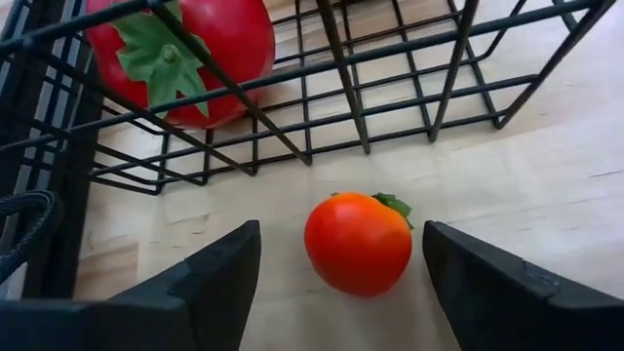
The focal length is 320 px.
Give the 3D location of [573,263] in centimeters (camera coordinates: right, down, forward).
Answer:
(8.3, 2.7, 10.1)

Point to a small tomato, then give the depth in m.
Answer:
(358, 242), 0.091 m

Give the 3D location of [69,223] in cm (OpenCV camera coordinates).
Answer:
(-11.7, 2.2, 14.9)

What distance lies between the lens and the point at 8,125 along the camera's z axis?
172 mm

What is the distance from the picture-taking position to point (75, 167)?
0.159 m

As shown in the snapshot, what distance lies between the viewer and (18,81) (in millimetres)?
184

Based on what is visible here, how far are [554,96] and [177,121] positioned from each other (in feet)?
0.499

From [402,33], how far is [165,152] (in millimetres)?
130

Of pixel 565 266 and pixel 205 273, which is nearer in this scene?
pixel 205 273

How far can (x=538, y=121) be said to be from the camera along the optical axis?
0.120 metres

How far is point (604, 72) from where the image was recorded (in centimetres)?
12.0

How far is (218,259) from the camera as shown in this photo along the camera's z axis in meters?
0.076

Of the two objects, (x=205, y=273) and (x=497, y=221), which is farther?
(x=497, y=221)

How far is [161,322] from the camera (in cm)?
5.0

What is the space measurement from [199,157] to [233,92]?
0.077 m

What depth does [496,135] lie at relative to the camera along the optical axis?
0.122 m

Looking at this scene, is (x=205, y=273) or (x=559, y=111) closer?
(x=205, y=273)

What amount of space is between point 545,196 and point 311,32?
129 mm

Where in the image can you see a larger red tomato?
(182, 52)
